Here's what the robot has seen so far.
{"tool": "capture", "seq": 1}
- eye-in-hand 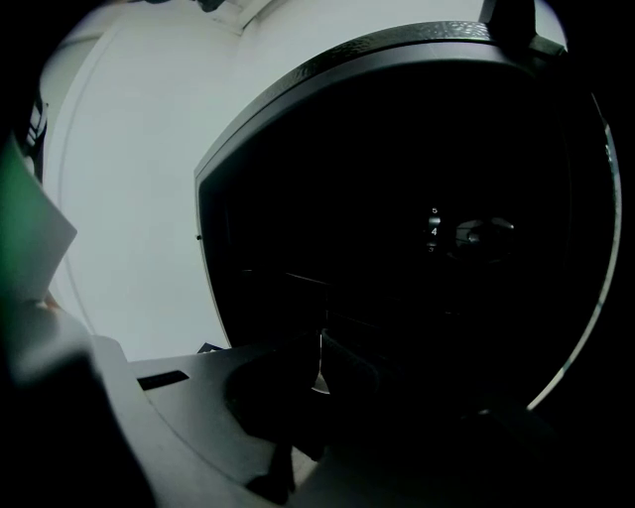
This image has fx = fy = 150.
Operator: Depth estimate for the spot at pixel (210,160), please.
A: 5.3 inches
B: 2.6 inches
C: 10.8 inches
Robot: A
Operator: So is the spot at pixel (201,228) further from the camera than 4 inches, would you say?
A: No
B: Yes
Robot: B
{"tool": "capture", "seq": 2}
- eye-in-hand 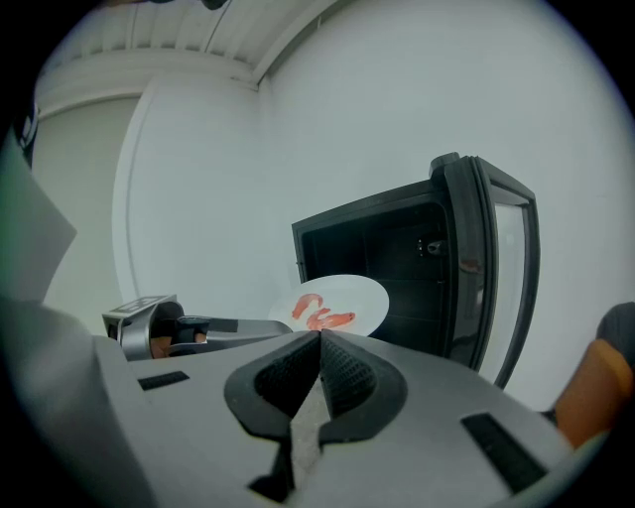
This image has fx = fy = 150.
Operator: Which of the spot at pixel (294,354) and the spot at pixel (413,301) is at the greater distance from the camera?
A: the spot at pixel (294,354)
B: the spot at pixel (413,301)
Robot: B
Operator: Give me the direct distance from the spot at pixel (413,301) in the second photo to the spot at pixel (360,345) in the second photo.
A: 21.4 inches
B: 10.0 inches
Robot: A
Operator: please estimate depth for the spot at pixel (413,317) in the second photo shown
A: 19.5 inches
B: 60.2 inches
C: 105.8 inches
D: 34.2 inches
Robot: A
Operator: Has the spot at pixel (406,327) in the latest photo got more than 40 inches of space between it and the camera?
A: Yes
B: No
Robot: B
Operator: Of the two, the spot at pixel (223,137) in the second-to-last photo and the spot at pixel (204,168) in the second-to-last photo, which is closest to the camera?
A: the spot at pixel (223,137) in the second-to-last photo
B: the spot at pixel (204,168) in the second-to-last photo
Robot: A
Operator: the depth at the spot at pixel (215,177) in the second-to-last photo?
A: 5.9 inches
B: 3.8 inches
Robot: A
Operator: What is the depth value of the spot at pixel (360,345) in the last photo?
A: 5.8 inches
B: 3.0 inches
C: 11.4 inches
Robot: B
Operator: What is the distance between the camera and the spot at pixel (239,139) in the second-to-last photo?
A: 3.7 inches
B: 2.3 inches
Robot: A
